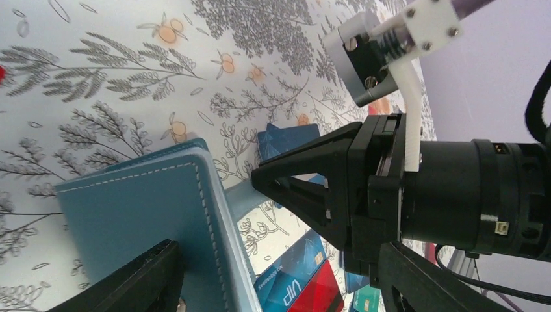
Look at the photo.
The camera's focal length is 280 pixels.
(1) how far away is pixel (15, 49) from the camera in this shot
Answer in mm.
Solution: 122 millimetres.
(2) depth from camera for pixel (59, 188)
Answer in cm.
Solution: 11.8 centimetres.
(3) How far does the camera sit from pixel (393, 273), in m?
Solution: 0.090 metres.
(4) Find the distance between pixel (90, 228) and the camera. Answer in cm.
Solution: 11.3 centimetres.
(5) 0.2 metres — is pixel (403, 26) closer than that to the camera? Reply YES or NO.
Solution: YES.
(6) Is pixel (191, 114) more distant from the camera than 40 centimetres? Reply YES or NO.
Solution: NO.
